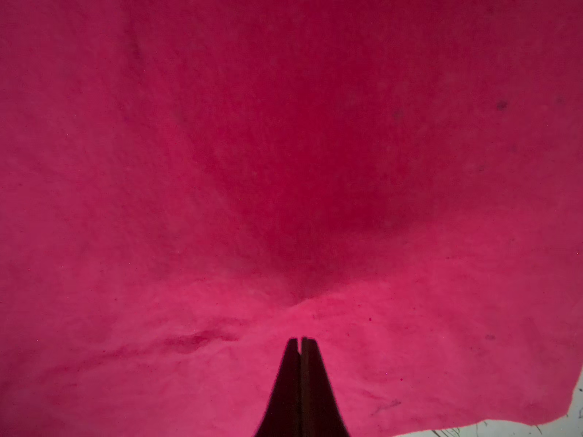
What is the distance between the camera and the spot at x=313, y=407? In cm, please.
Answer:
6.4 centimetres
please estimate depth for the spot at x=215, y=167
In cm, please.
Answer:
8.6 centimetres
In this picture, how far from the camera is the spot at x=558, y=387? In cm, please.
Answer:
14.3 centimetres
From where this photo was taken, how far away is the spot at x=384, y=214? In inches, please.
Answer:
3.7 inches
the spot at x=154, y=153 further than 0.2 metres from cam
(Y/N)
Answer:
N
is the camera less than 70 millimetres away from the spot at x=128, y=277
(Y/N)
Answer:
N
